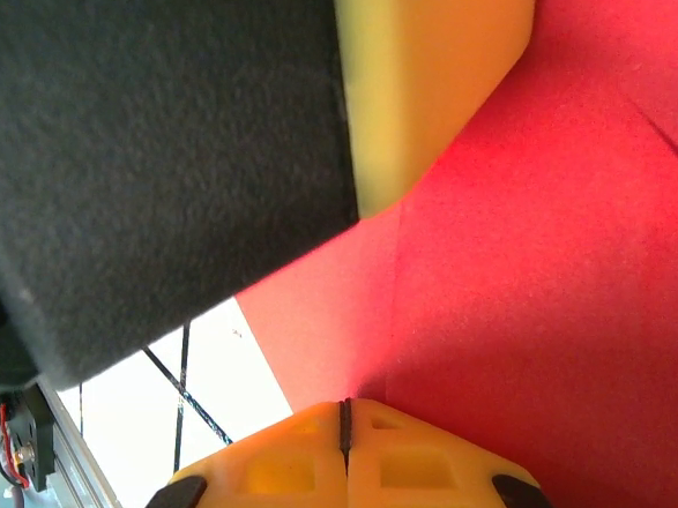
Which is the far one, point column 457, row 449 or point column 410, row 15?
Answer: Point column 457, row 449.
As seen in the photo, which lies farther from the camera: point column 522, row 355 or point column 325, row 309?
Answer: Point column 325, row 309.
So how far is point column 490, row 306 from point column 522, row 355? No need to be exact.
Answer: ~1 cm.
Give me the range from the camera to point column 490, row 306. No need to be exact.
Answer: ~7 cm.
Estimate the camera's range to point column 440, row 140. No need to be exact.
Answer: ~5 cm.
